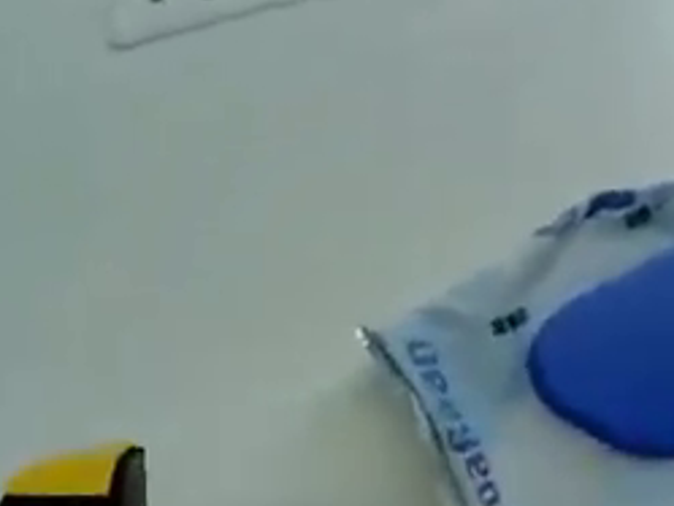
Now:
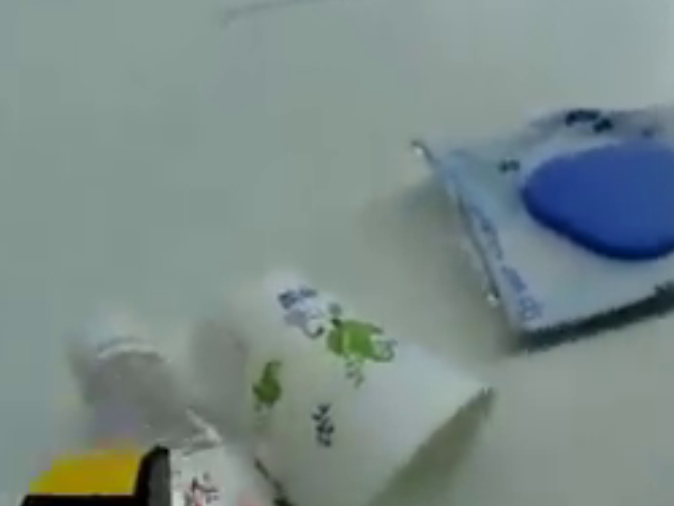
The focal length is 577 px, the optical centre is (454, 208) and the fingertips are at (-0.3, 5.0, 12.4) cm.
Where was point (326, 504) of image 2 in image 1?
out of view
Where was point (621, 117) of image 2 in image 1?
[662, 197]
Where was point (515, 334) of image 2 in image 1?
out of view
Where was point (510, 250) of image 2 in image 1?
[509, 480]
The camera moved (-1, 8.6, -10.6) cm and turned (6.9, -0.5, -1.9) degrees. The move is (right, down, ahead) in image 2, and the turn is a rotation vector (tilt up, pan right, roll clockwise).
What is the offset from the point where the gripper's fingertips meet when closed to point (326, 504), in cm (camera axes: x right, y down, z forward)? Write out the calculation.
Match in image 1: out of view, so can't triangulate
Depth ≈ 13.8 cm
Right of the camera ≈ -3.5 cm
Down from the camera ≈ 8.0 cm
From the fingertips = (right, down, depth) − fingertips = (-3.5, 8.0, 13.8) − (-0.3, 5.0, 12.4) = (-3.2, 3.0, 1.4) cm
Between the fingers? no
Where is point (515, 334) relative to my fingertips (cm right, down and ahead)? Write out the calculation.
Match in image 1: out of view, so can't triangulate
Depth ≈ 24.1 cm
Right of the camera = (x − centre x) × depth / focal length = (515 − 454) × 24.1 / 577 = 2.5 cm
Down from the camera = (y − centre y) × depth / focal length = (334 − 208) × 24.1 / 577 = 5.3 cm
From the fingertips = (right, down, depth) − fingertips = (2.5, 5.3, 24.1) − (-0.3, 5.0, 12.4) = (2.8, 0.3, 11.7) cm
Between the fingers? no
